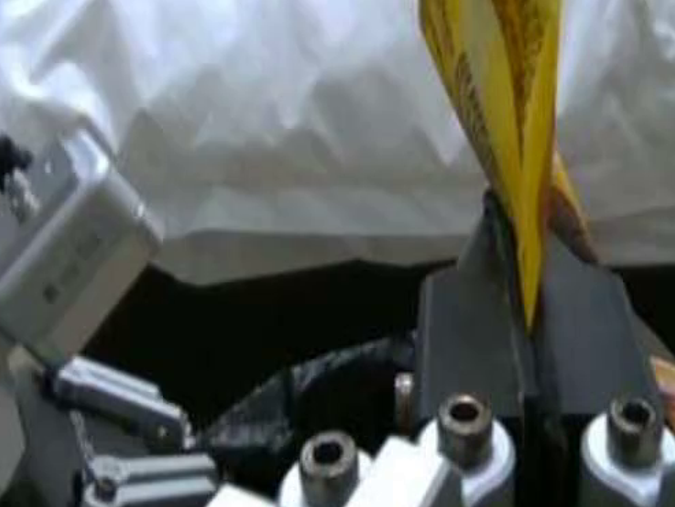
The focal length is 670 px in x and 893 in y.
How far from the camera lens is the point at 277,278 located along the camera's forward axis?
626 mm

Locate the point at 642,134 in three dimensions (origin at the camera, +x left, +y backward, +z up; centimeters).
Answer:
(-25.2, -52.2, 7.4)

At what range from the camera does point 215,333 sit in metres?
0.662

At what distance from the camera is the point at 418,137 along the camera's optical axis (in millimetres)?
534

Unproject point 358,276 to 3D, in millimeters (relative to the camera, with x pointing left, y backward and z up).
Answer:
(-20, -605, -15)

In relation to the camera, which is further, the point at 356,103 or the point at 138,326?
the point at 138,326

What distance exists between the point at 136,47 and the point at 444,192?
263 millimetres

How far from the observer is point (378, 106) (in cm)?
53.9

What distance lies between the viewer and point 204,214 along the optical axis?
58.8cm

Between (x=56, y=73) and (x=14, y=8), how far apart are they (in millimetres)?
62

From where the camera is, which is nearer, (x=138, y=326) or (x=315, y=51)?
(x=315, y=51)

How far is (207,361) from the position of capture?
67.6cm

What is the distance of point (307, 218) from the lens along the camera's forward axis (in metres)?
0.566

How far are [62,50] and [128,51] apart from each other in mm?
52

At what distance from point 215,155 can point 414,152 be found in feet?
0.531

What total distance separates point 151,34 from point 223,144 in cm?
8.8

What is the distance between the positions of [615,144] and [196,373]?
1.393ft

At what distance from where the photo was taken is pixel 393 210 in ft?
1.797

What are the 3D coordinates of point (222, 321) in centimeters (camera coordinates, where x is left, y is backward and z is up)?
(10.4, -65.5, -4.8)

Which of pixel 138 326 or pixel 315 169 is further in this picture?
pixel 138 326

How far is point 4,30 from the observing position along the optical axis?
60.1cm
